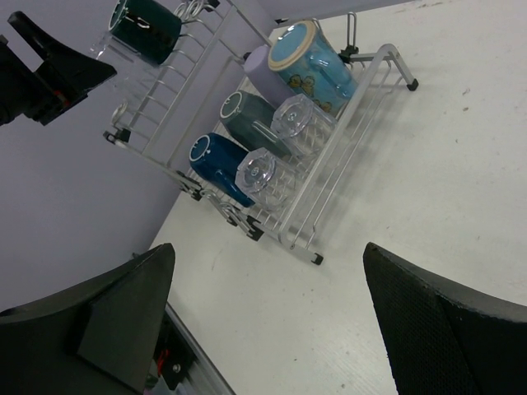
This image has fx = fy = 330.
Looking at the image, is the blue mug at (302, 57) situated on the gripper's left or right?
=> right
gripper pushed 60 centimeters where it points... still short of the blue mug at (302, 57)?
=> No
